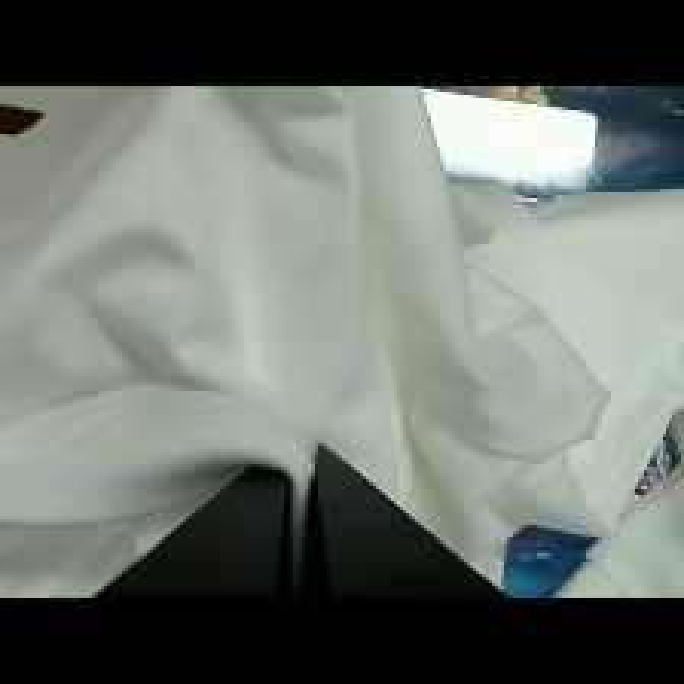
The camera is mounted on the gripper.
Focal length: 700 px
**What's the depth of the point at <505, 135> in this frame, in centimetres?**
28.9

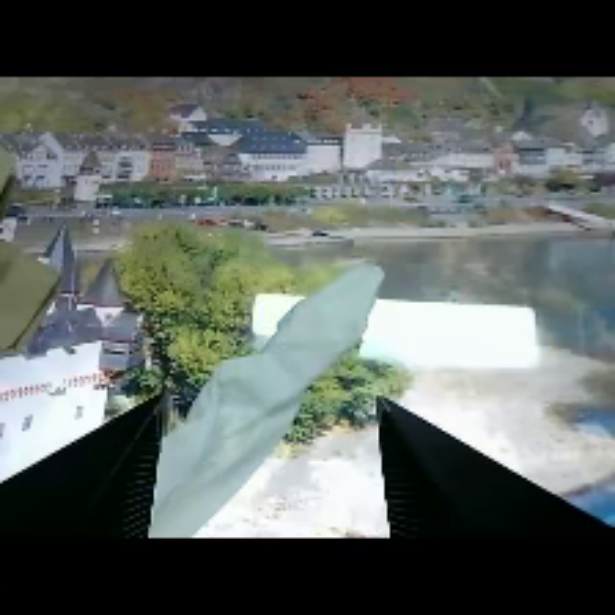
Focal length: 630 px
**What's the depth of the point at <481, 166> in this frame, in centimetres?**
61.6

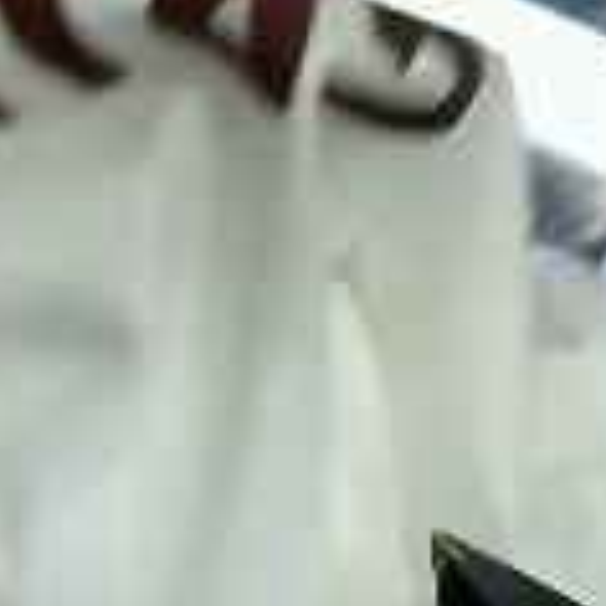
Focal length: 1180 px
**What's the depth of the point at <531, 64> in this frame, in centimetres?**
37.0

